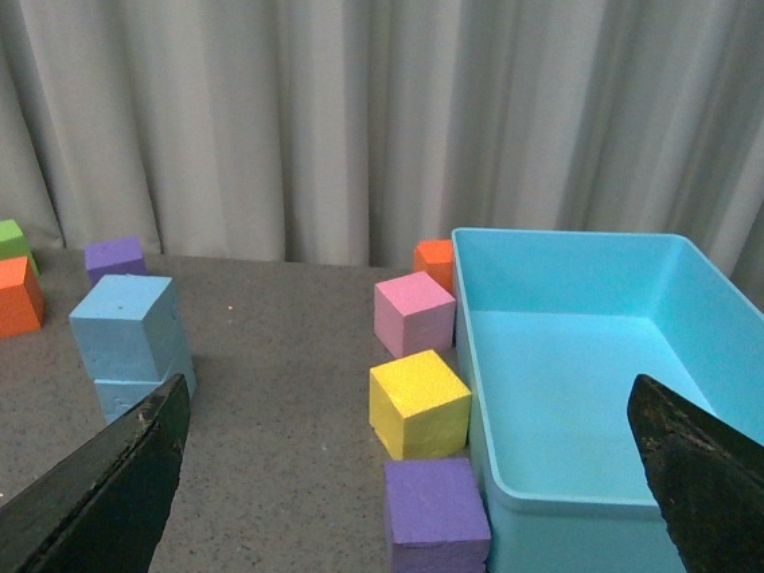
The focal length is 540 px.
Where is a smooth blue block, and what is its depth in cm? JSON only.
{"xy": [128, 328], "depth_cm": 39.1}
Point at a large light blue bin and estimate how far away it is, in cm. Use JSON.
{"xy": [566, 315], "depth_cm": 59.7}
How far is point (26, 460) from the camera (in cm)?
43.1
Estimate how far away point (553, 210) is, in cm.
65.9
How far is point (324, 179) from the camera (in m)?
0.658
